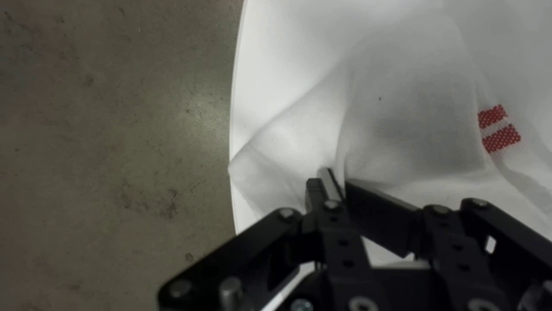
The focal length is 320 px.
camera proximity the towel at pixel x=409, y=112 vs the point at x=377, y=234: the point at x=377, y=234
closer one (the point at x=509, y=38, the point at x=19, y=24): the point at x=509, y=38
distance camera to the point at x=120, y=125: 41.2 in
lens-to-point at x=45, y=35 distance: 39.5 in
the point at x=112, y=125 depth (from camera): 41.4 in
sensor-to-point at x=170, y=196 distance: 43.1 in
